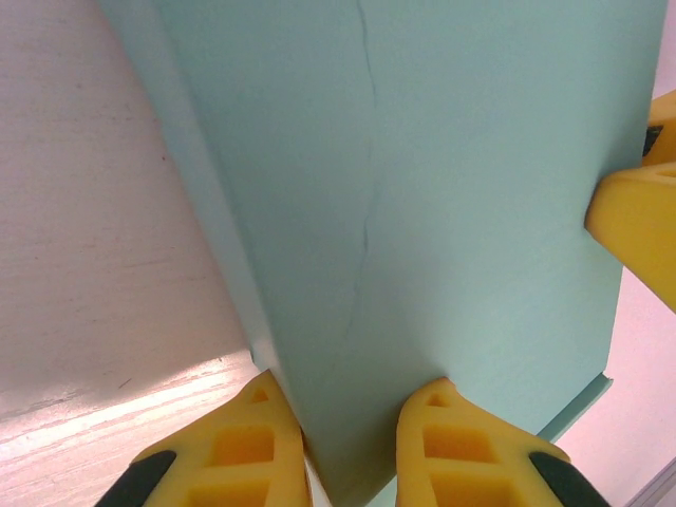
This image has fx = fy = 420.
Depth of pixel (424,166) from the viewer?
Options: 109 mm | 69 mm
69 mm
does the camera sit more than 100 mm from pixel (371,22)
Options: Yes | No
No
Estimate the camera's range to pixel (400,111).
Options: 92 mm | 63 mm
63 mm
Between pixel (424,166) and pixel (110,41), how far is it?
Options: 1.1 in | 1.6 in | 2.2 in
2.2 in
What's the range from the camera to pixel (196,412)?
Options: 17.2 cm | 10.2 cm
10.2 cm
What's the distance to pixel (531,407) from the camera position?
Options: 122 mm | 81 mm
122 mm
